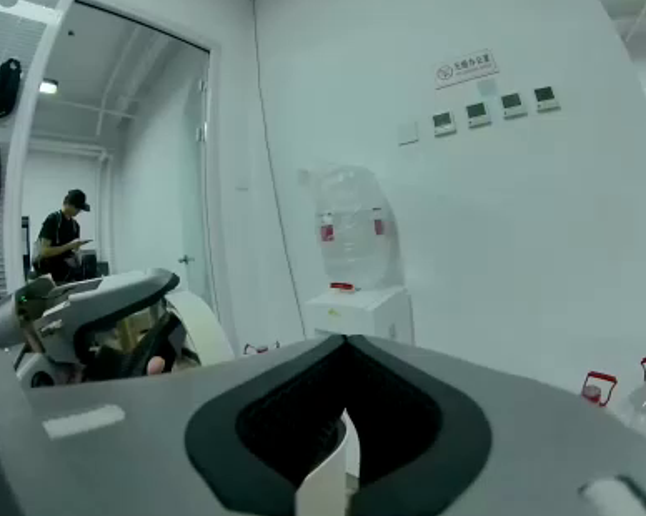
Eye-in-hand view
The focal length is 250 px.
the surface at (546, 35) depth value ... 18 in
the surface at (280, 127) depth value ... 49 in
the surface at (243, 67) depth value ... 51 in
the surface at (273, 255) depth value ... 54 in
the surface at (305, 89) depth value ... 44 in
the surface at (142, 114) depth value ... 78 in
